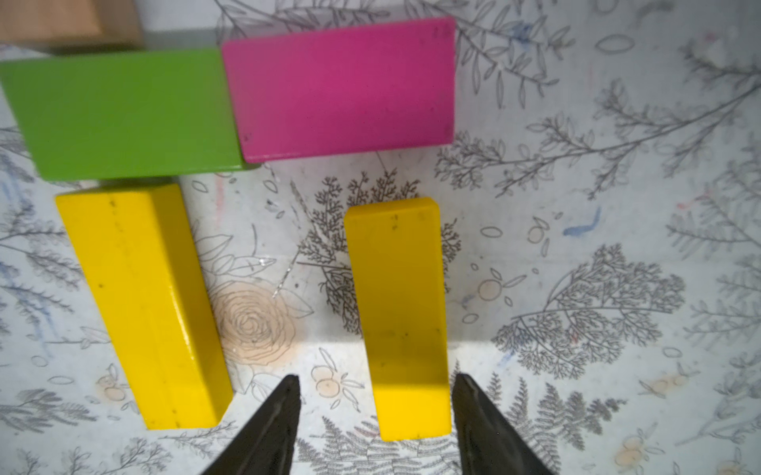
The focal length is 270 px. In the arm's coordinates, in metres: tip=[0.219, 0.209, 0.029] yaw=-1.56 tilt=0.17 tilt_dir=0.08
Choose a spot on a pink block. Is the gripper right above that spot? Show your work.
Pink block: pixel (341, 86)
Where the gripper would land: (378, 384)
Error right in the picture ~ -0.010 m
Error up in the picture ~ 0.091 m
Picture right, in the arm's axes = (cos(yaw), sin(yaw)) = (cos(-1.56), sin(-1.56)) = (0.011, -1.000)
Picture up, in the arm's axes = (-sin(yaw), cos(yaw)) = (1.000, 0.011)
Move = error right * picture right + error up * picture up = -0.010 * (0.011, -1.000) + 0.091 * (1.000, 0.011) = (0.091, 0.011) m
New position = tip + move = (0.219, 0.209) + (0.091, 0.011) = (0.310, 0.220) m
Distance to move = sqrt(0.091**2 + 0.011**2) = 0.092 m
Lined up (within 0.02 m)? 0.092 >= 0.02, so no
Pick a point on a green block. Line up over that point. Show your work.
Green block: pixel (123, 111)
Where the gripper would land: (378, 384)
Error right in the picture ~ -0.070 m
Error up in the picture ~ 0.085 m
Picture right, in the arm's axes = (cos(yaw), sin(yaw)) = (cos(-1.56), sin(-1.56)) = (0.011, -1.000)
Picture up, in the arm's axes = (-sin(yaw), cos(yaw)) = (1.000, 0.011)
Move = error right * picture right + error up * picture up = -0.070 * (0.011, -1.000) + 0.085 * (1.000, 0.011) = (0.084, 0.071) m
New position = tip + move = (0.219, 0.209) + (0.084, 0.071) = (0.303, 0.280) m
Distance to move = sqrt(0.084**2 + 0.071**2) = 0.110 m
Lined up to begin with (within 0.02 m)? 0.110 >= 0.02, so no
